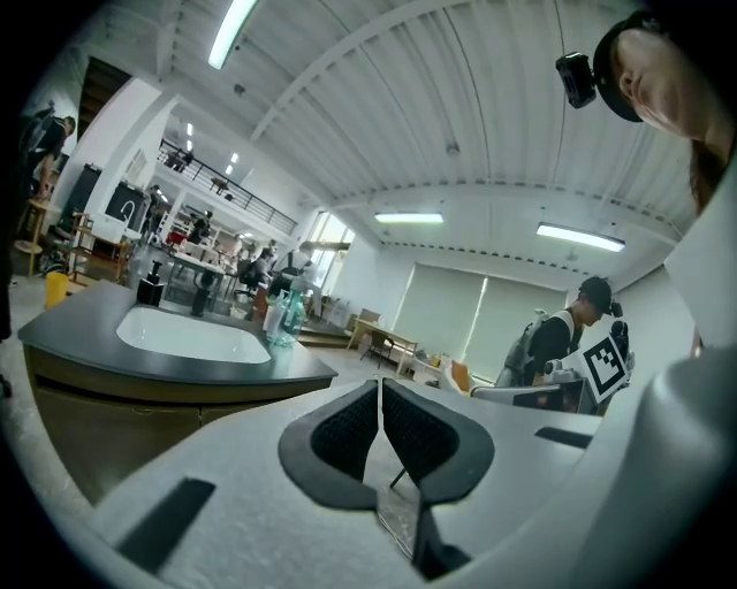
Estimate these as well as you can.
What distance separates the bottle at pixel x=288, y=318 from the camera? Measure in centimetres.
60.7 cm
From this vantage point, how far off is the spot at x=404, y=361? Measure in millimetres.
3271 mm
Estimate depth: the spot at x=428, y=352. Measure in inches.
140.3 in
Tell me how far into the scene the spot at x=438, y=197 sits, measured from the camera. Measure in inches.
82.7 in
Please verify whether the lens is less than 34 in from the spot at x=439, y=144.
No
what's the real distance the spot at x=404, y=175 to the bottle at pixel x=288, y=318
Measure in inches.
94.2 in
